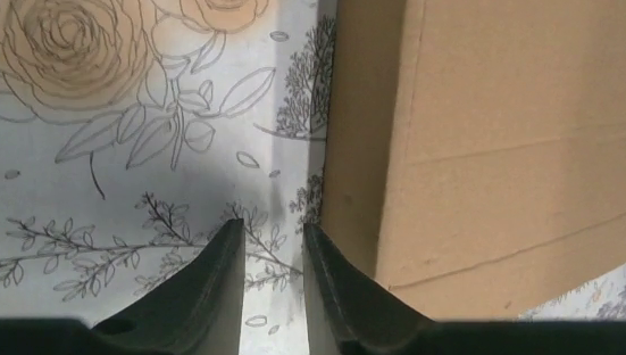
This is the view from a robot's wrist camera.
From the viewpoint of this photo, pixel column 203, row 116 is 0.134 m away.
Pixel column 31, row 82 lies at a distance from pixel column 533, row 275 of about 0.192 m.
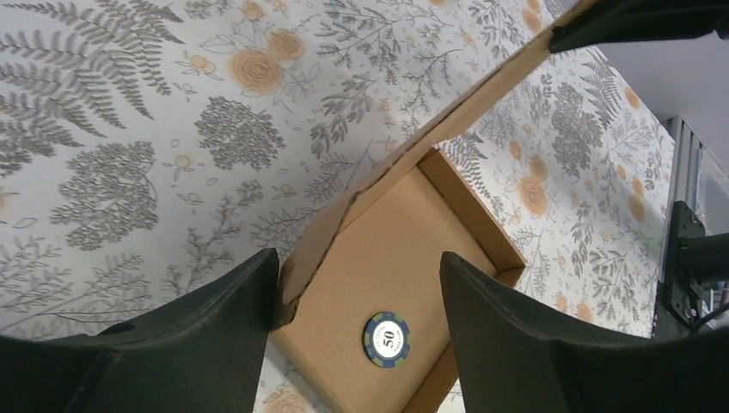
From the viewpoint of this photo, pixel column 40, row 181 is 0.208 m away.
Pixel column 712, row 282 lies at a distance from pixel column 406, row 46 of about 0.526 m.
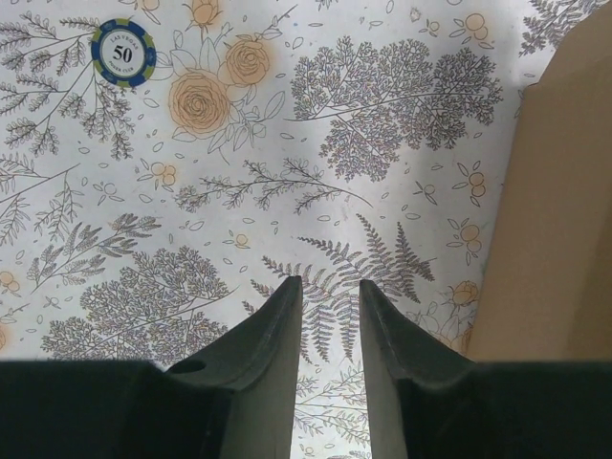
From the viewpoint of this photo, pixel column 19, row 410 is 0.033 m away.
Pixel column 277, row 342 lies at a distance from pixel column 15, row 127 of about 0.285 m.
